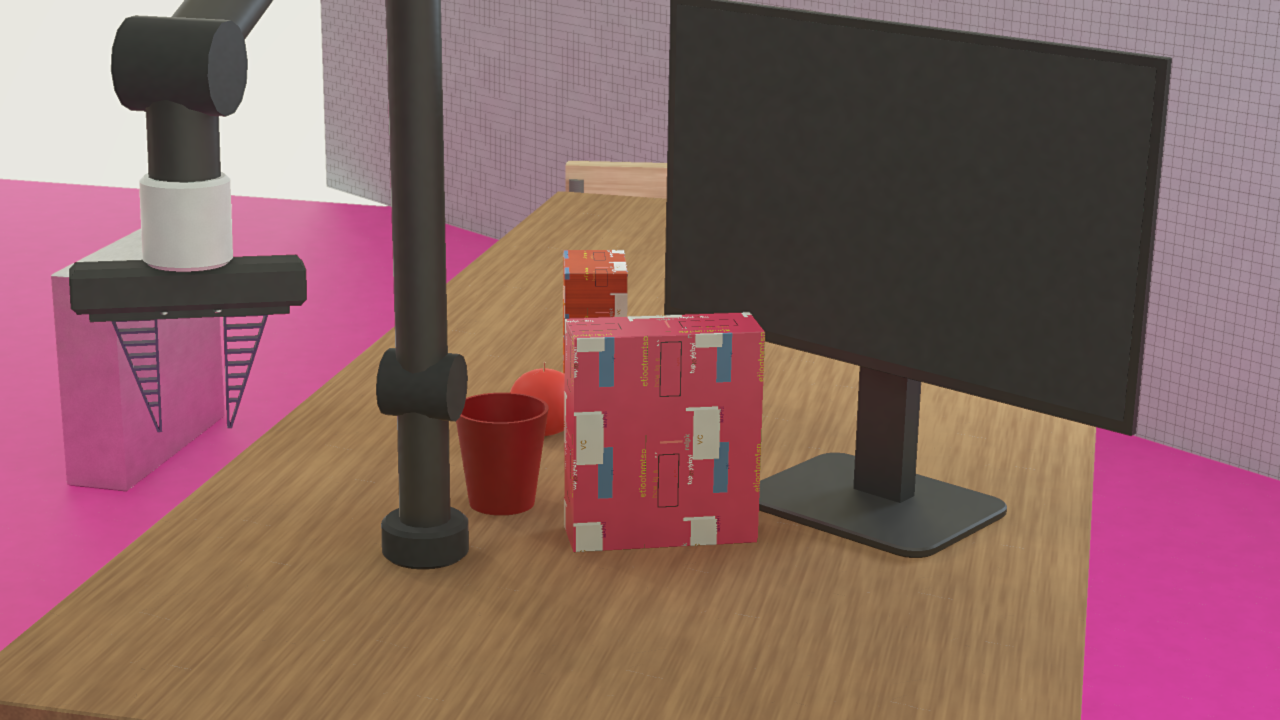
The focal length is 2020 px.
Of the two, the monitor at pixel (915,231) and point (449,193), the one nearest the camera is the monitor at pixel (915,231).
The distance from the camera to the box at pixel (662,430) is 1.83 m.
Going straight from the cup at pixel (502,450) to the monitor at pixel (915,231) covers 0.44 m.
The distance of the box at pixel (662,430) from point (449,193) is about 4.90 m.
The cup at pixel (502,450) has a depth from the camera of 1.90 m.
The camera is separated from point (56,429) by 4.75 m.
The z-distance from the camera to point (1154,599) is 3.93 m.
